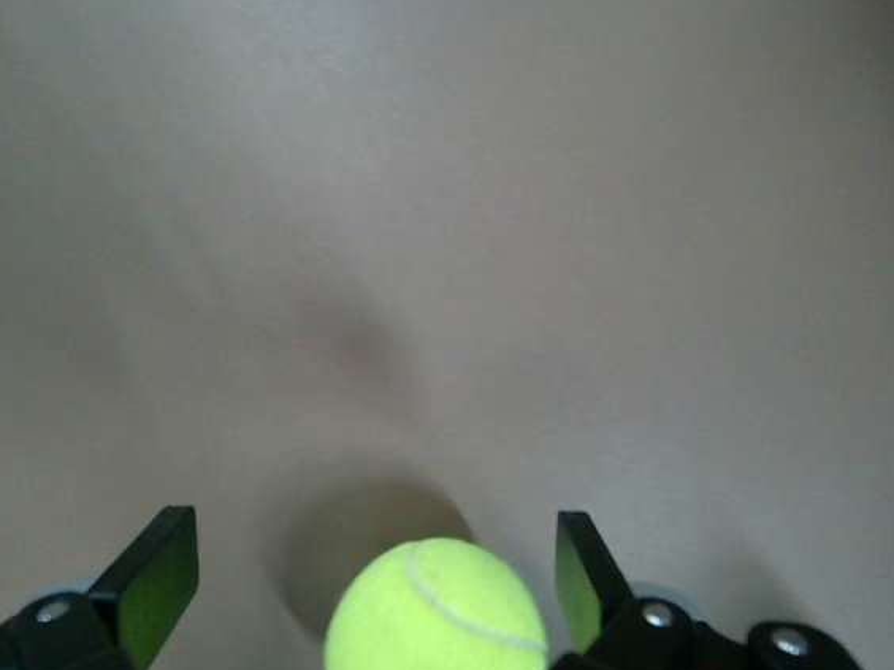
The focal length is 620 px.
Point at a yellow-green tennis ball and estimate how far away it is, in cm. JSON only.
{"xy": [438, 609], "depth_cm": 15.3}
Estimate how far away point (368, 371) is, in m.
0.21
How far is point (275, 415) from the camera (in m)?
0.20
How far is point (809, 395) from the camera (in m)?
0.22
